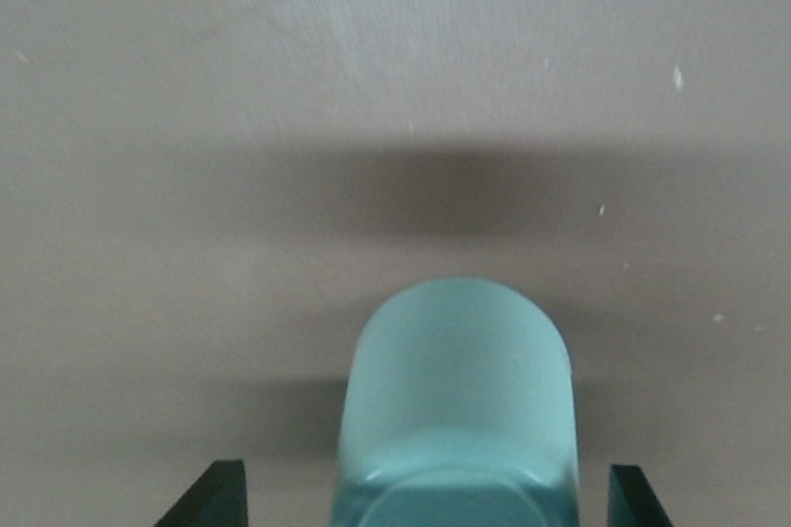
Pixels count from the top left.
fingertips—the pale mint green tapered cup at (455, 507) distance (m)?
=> 0.04 m
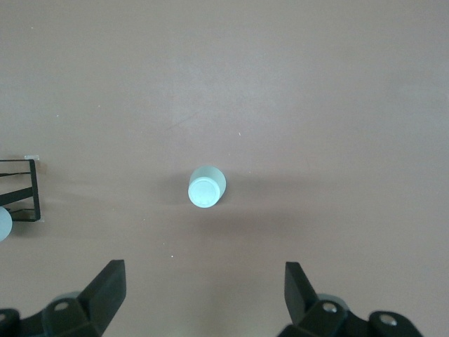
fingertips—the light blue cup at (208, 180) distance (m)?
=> 0.31 m
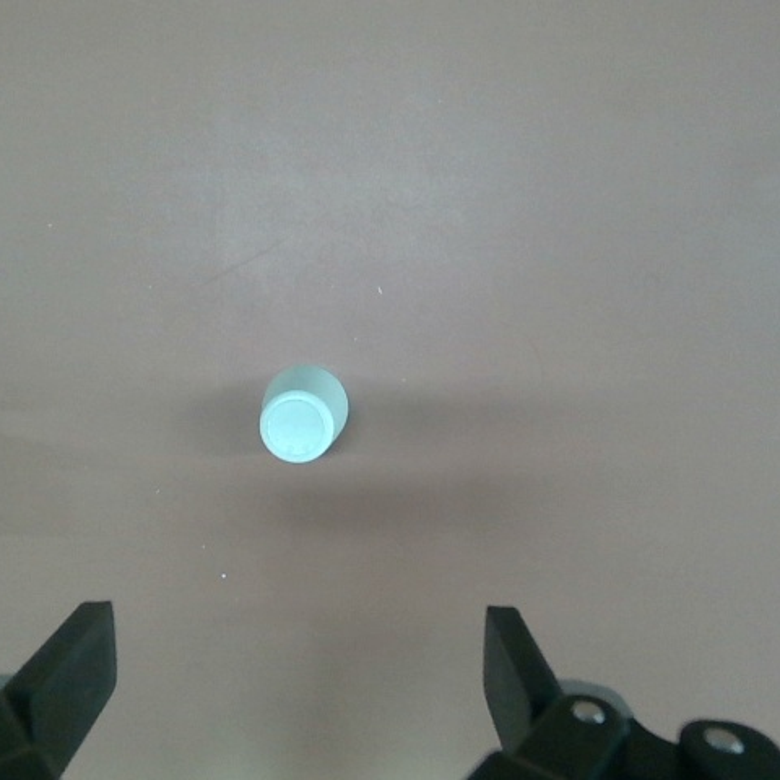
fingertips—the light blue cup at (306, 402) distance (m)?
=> 0.31 m
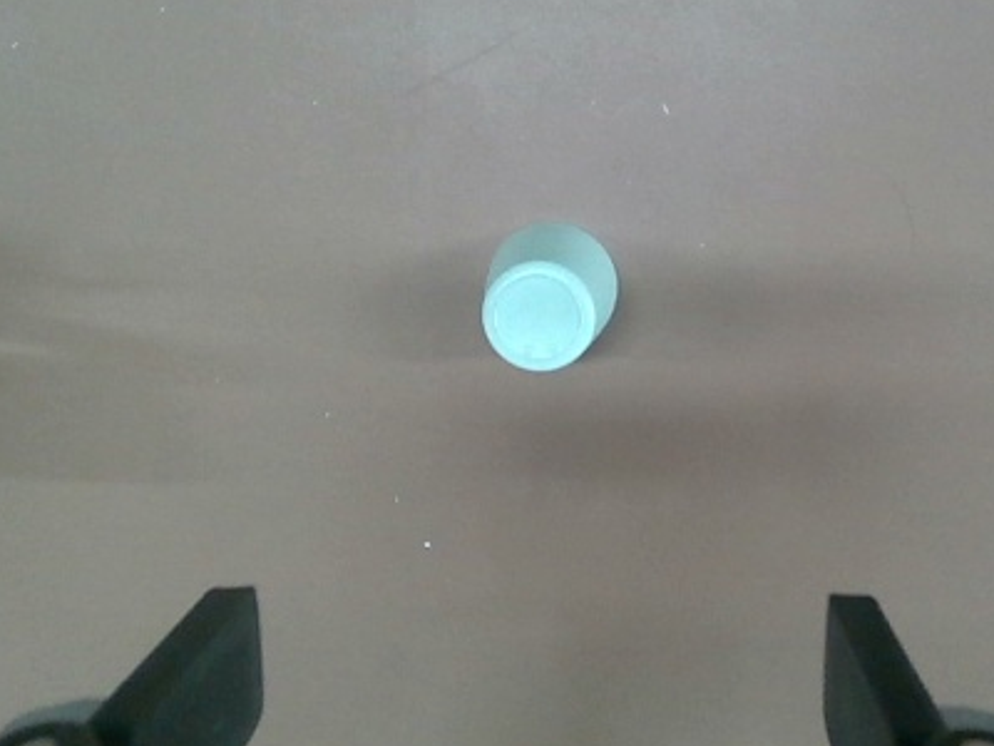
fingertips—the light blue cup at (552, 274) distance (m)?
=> 0.31 m
